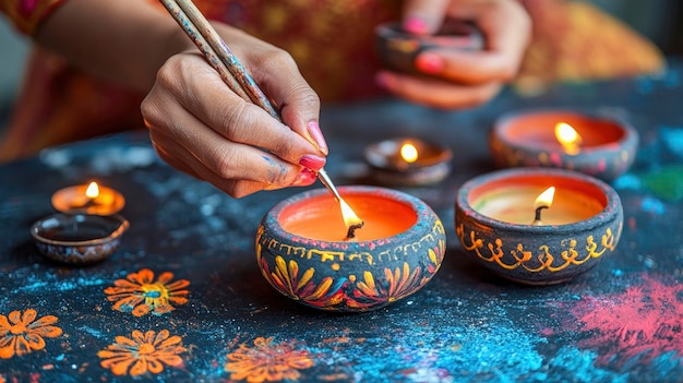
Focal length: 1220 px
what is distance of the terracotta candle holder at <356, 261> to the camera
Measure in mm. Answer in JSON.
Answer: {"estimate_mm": 605}
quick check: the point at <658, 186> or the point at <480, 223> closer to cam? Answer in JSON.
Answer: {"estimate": "point at <480, 223>"}
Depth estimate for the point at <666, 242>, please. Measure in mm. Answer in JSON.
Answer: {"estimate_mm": 708}
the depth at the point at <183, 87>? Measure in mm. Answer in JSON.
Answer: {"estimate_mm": 645}
